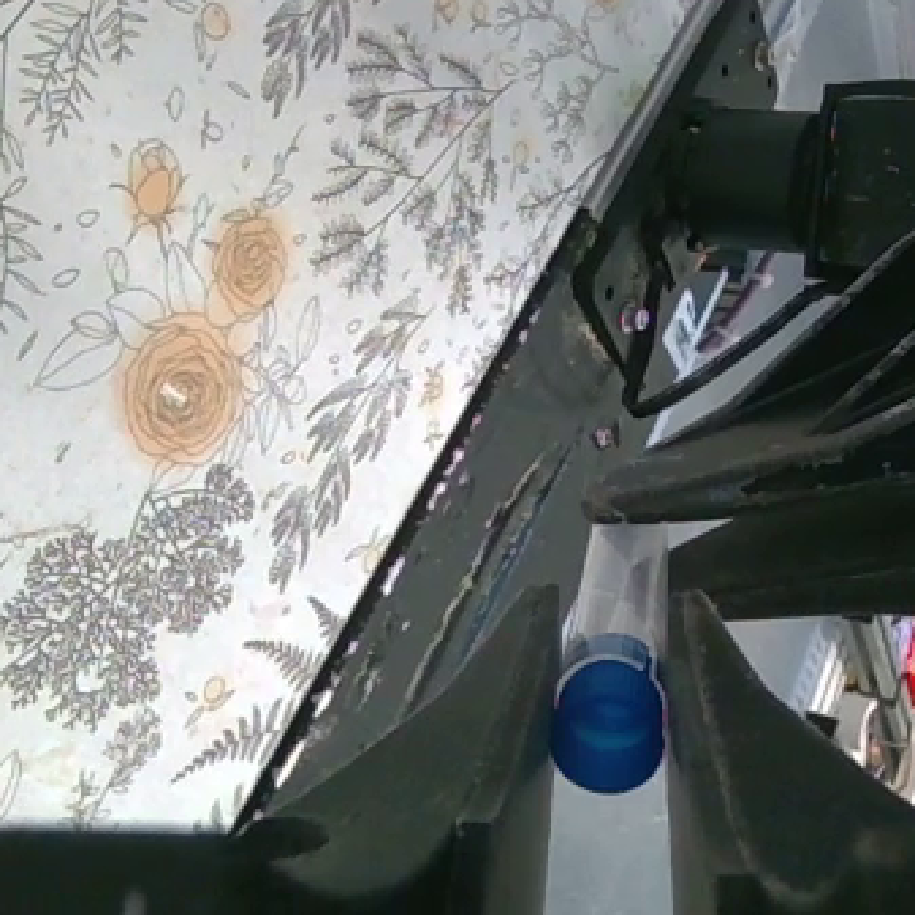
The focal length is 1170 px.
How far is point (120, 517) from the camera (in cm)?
30.6
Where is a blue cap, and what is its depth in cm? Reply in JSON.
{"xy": [612, 701], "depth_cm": 12.5}
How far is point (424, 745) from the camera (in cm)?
9.1
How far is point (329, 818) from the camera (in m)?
0.07
